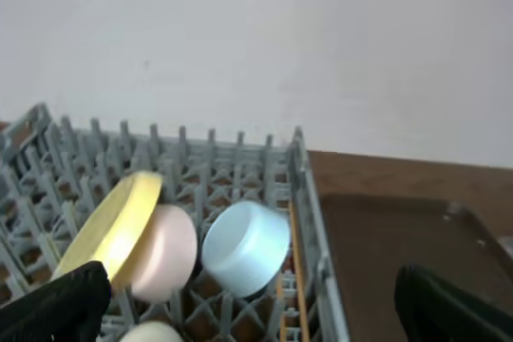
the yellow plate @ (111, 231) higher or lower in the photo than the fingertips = higher
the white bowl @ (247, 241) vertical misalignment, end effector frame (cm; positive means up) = -15
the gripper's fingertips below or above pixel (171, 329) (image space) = above
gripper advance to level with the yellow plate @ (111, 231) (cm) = 16
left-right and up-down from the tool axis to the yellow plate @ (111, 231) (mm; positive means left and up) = (+124, -100)
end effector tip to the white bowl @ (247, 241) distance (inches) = 10
